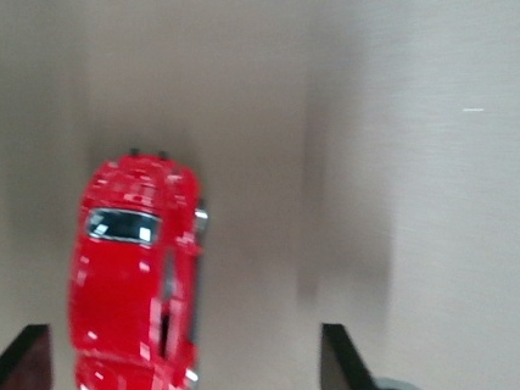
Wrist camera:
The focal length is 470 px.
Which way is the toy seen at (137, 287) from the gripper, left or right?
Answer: left
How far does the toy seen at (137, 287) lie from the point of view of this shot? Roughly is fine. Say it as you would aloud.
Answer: fifteen centimetres
